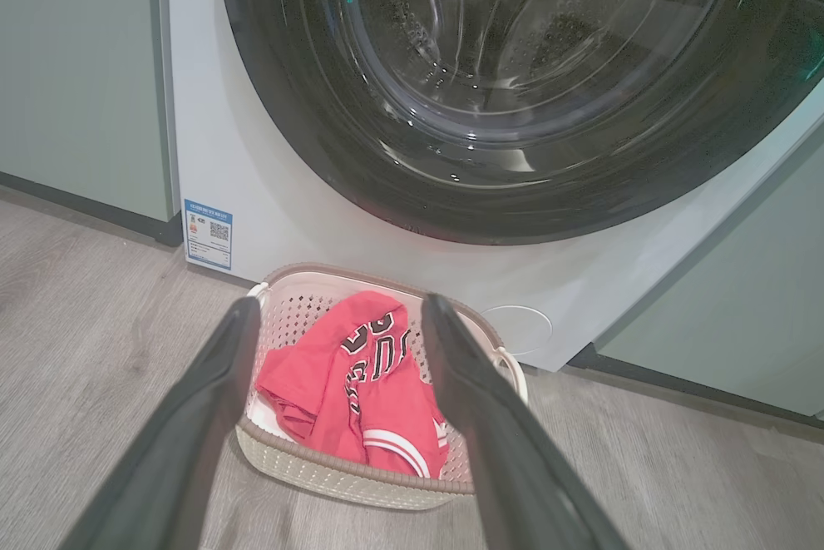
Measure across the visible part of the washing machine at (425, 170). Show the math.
Actual span ≈ 64.6 cm
Edge pixels: (178, 170), (773, 170)
Apparent span = 773 - 178 = 595 px
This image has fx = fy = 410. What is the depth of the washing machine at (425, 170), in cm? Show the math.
Depth = focal length * actual span / apparent span = 410 * 64.6 / 595 = 44.5 cm
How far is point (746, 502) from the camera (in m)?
0.596
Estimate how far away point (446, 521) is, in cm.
48.3
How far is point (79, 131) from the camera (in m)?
0.515
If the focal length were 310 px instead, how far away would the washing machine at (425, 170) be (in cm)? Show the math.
Depth = focal length * actual span / apparent span = 310 * 64.6 / 595 = 33.7 cm
